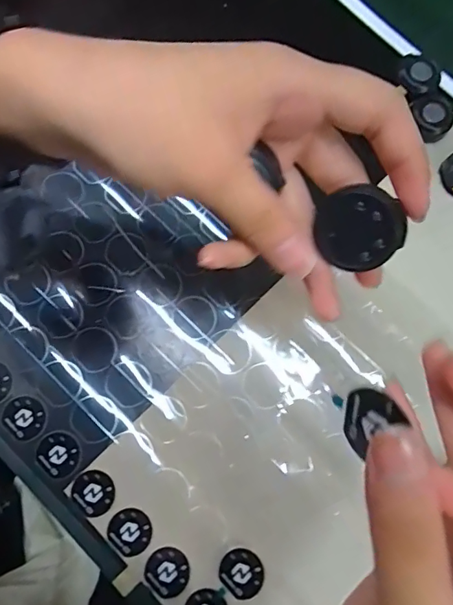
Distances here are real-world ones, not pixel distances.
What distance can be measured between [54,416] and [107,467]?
0.139 feet

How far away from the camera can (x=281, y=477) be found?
264 millimetres

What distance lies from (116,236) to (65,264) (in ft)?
0.118

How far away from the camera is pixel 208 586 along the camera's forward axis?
24.9 cm

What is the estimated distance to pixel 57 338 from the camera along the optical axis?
0.912ft

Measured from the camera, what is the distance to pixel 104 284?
0.286 m

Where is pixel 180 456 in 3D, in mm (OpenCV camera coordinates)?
(-26, 88, 266)

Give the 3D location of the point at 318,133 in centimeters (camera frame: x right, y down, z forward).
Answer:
(3.2, -6.0, 16.5)

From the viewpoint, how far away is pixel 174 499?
260mm

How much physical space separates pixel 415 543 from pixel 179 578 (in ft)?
0.596

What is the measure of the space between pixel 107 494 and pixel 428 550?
0.194 m

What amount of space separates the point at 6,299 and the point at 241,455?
0.551 feet

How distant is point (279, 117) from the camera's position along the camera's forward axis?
0.150 m

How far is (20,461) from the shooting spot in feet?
0.867

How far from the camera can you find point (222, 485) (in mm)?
264

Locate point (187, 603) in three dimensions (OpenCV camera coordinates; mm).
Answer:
(-21, 159, 247)

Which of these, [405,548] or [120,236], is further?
[120,236]

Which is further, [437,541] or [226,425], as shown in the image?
[226,425]

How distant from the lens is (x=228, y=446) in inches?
10.58

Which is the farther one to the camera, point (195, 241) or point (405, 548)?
point (195, 241)

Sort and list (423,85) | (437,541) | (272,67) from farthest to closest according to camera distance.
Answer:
(423,85) → (272,67) → (437,541)

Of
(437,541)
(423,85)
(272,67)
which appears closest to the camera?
(437,541)
